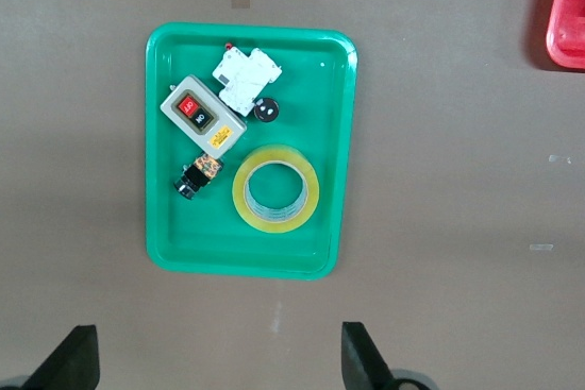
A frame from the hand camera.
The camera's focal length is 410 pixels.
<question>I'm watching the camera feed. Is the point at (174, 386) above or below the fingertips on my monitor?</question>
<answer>Below</answer>
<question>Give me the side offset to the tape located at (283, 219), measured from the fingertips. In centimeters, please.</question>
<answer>Right 5.6 centimeters</answer>
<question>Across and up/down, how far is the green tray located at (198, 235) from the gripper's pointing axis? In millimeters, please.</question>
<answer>Left 62 millimeters; down 62 millimeters</answer>
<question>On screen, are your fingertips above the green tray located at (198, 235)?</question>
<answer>No</answer>
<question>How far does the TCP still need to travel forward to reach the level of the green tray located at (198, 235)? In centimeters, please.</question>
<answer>42.8 centimeters</answer>
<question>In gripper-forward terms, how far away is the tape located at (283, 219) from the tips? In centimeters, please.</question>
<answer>37.6 centimeters</answer>
